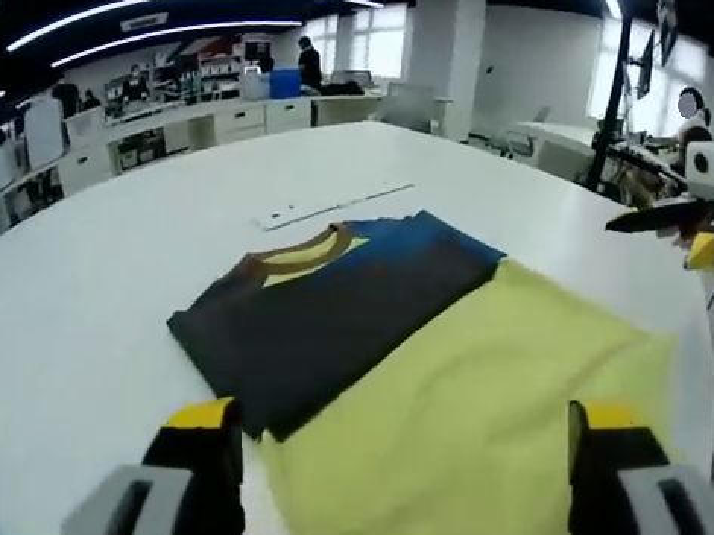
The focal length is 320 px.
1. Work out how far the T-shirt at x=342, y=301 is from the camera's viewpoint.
28.7 centimetres
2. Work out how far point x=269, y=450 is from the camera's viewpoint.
17.2 centimetres
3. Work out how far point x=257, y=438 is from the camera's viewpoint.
17.5 centimetres
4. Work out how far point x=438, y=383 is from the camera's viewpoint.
21.7 centimetres
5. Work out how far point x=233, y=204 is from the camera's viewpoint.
49.0 centimetres
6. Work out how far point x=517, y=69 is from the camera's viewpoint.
378.7 centimetres
